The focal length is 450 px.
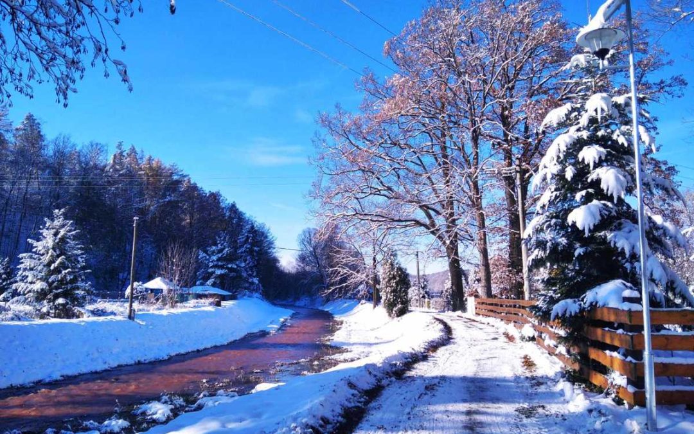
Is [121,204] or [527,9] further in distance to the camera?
[121,204]

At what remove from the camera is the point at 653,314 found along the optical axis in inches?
197

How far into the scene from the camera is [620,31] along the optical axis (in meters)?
4.96

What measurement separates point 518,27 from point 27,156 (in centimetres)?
4665

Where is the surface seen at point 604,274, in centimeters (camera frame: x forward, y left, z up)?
(680, -387, -87)

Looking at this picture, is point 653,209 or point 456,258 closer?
point 653,209

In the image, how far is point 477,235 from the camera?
63.6 feet

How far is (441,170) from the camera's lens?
66.2 ft

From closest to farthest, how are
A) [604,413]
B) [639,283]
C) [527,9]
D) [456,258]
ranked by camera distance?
[604,413]
[639,283]
[527,9]
[456,258]

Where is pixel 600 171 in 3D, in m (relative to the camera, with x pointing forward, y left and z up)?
(6.54, -3.67, 0.65)

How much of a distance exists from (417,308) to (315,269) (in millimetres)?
44984

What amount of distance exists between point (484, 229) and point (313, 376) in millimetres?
12316

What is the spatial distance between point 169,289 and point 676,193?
1196 inches

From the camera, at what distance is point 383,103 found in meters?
21.0

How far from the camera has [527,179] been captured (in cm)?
1856

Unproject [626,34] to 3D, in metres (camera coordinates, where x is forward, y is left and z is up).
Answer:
(5.16, -3.19, 2.09)

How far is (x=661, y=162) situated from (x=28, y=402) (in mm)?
21128

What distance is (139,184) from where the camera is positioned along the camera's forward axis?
5884cm

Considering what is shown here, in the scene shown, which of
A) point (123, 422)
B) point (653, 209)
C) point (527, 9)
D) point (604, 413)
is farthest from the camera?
point (527, 9)

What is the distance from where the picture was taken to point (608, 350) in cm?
599

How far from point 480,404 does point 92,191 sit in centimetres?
5473

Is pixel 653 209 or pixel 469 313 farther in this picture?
pixel 469 313

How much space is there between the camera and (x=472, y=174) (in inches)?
733
